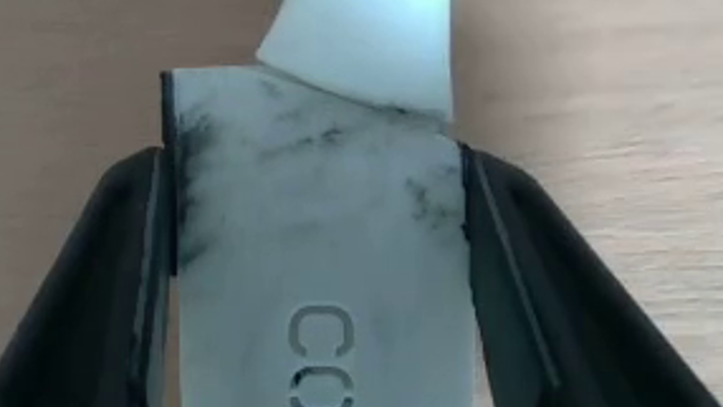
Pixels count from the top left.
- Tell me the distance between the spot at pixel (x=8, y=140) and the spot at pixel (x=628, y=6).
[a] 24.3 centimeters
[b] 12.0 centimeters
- [b]
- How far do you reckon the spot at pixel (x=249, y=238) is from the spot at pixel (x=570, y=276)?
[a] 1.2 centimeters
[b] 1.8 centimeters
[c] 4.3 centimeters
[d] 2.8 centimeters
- [c]
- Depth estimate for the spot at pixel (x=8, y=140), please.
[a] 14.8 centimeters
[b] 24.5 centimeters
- [a]
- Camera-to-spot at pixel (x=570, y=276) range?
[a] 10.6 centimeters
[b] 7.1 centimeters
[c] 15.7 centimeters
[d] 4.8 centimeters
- [a]
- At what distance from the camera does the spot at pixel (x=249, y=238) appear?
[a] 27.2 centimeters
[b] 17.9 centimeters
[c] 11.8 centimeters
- [c]
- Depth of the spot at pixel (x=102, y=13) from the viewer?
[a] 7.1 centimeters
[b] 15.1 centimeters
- [b]
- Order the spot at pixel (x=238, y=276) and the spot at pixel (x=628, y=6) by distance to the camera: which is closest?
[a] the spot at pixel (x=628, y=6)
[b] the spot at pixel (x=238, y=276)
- [b]
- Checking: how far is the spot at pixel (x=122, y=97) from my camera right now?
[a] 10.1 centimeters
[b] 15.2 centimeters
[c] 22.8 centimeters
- [b]
